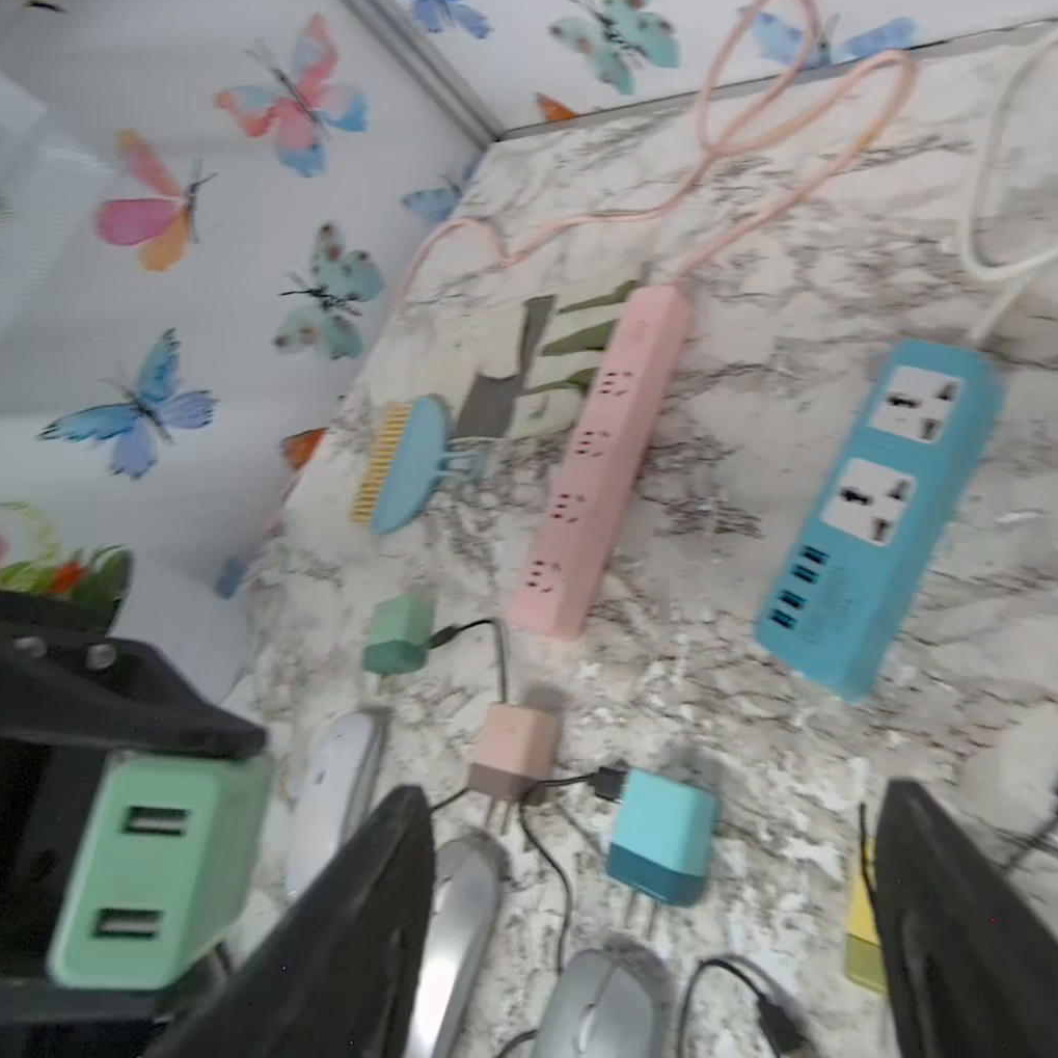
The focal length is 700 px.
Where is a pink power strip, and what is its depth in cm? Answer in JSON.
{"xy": [645, 346], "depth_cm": 46.0}
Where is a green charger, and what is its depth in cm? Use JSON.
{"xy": [174, 813], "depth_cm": 14.3}
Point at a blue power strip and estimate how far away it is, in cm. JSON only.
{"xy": [846, 584], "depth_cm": 30.7}
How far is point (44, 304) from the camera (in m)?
0.623
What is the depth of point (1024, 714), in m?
0.276
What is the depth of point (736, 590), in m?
0.374
